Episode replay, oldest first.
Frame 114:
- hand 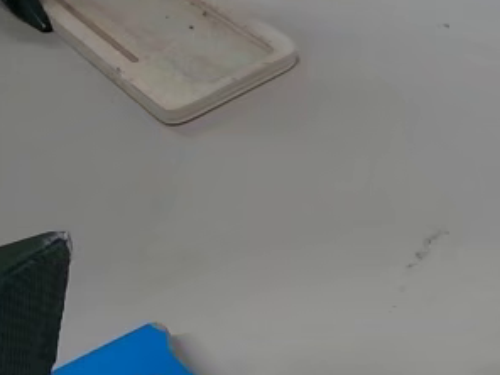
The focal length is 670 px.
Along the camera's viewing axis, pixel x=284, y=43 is 9.3 inches out.
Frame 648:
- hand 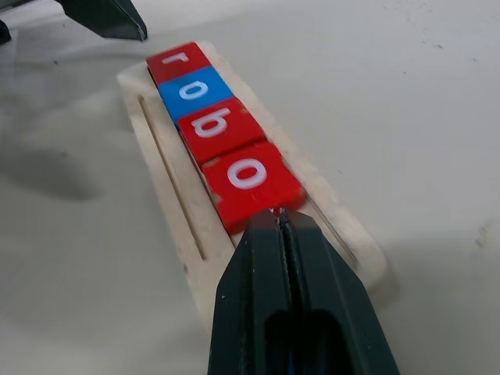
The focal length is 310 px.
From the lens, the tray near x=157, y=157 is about 5.2 inches away.
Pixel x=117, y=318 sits 3.8 inches from the camera.
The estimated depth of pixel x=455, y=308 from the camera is 3.3 inches.
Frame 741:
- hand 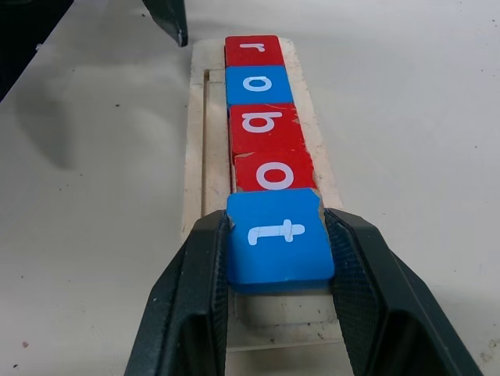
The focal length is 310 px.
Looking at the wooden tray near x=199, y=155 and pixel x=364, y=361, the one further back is the wooden tray near x=199, y=155.
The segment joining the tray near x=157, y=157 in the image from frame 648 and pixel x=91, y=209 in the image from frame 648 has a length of 1.3 inches.
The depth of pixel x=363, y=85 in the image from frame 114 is 9.0 inches.
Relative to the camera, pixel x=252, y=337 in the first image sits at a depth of 6.3 inches.
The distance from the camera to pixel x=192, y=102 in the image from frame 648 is 5.6 inches.
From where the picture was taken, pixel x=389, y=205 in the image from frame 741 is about 5.3 inches away.
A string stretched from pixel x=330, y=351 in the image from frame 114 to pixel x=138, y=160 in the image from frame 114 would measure 3.4 inches.
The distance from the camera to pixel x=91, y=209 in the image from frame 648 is 4.9 inches.
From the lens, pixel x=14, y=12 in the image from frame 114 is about 10.1 inches away.
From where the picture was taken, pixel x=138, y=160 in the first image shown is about 8.1 inches away.
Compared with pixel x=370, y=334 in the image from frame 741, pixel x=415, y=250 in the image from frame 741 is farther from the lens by 2.2 inches.
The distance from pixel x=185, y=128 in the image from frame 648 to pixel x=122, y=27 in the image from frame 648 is 2.0 inches.
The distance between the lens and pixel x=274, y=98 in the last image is 5.4 inches.
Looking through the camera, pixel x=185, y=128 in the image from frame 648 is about 5.2 inches away.
